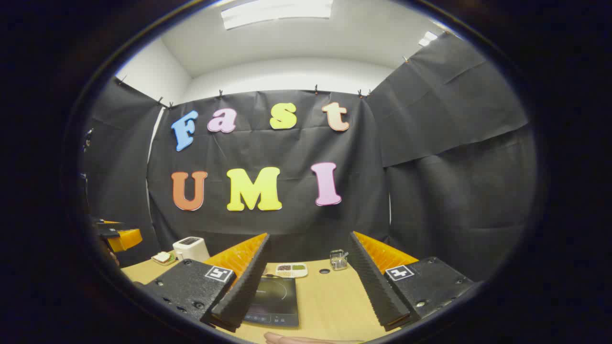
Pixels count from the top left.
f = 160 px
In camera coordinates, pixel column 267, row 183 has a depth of 0.983 metres.
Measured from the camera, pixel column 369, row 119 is 1.110 metres away.
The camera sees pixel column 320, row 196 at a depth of 0.965 metres.
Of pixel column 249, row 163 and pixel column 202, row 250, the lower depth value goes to pixel column 202, row 250.
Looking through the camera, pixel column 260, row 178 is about 0.985 metres away.
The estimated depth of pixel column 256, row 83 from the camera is 1.271 metres.
